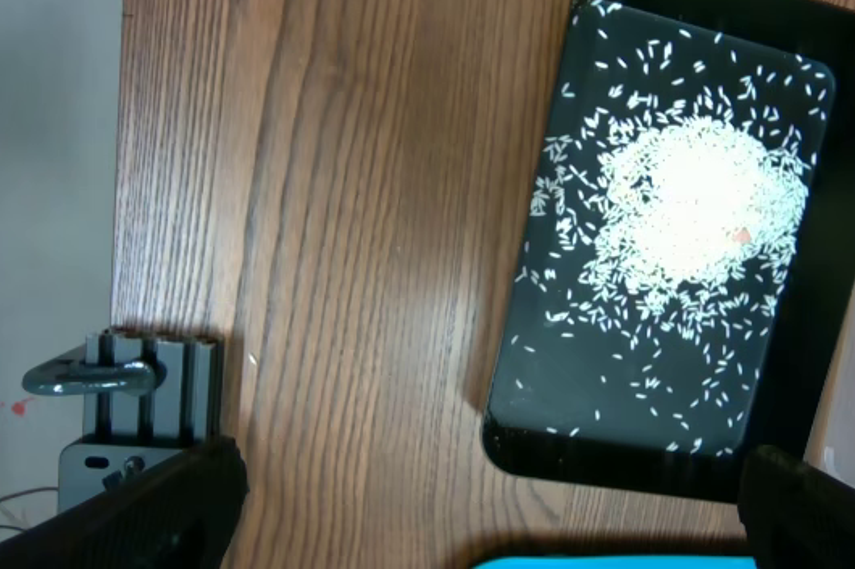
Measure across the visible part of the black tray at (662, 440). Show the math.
Real size ≈ 18.3 cm
Edges: (533, 208), (854, 276)
Apparent size = √((854 − 533)² + (276 − 208)²) = 328 px
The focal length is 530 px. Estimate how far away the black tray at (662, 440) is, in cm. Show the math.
Depth = focal length × real size / apparent size = 530 × 18.3 / 328 = 29.6 cm
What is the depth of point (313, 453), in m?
0.300
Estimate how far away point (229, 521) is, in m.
0.091
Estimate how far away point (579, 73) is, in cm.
28.8
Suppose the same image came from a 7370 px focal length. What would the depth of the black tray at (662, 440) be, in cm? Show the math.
Depth = focal length × real size / apparent size = 7370 × 18.3 / 328 = 411.2 cm
